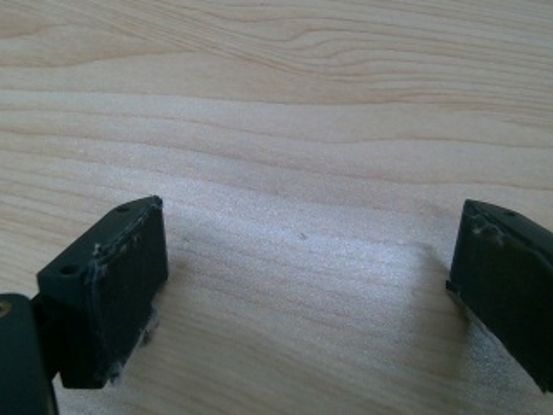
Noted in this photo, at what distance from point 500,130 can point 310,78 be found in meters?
0.066

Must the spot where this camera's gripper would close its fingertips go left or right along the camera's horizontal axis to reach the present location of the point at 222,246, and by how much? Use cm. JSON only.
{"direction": "left", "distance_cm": 2.5}

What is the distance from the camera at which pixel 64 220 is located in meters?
0.109

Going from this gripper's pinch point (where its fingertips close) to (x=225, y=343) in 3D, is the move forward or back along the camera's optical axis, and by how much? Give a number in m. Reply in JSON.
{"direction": "back", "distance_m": 0.019}

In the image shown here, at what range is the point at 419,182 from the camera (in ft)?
0.374

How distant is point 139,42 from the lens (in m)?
0.143

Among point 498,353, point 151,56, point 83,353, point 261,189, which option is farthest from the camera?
point 151,56

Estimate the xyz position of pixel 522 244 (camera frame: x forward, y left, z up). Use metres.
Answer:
(0.067, -0.045, -0.007)

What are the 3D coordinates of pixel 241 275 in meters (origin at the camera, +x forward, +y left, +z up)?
(0.101, 0.009, -0.018)

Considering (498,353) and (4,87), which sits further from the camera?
(4,87)

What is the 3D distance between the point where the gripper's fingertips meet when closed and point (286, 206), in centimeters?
1.0

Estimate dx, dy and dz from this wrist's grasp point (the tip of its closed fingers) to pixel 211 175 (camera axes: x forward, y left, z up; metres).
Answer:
(0.003, 0.030, 0.016)

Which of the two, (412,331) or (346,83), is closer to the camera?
(412,331)

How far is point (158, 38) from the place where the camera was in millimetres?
144

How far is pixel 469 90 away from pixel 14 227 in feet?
0.501

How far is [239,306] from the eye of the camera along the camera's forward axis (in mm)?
97

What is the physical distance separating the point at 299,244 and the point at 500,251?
0.162 feet

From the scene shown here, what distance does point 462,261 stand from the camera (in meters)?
0.084

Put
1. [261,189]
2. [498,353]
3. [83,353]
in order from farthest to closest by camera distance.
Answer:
[261,189] → [498,353] → [83,353]

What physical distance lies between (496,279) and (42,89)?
15.0cm

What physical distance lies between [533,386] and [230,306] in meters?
0.075

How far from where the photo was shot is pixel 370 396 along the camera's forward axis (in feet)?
0.287

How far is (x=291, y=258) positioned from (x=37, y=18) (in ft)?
0.466

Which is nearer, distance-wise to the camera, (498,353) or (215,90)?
(498,353)

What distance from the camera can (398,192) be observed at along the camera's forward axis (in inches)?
4.43

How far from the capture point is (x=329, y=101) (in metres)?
0.129

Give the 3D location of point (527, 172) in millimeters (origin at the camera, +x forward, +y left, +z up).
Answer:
(116, -78, 11)
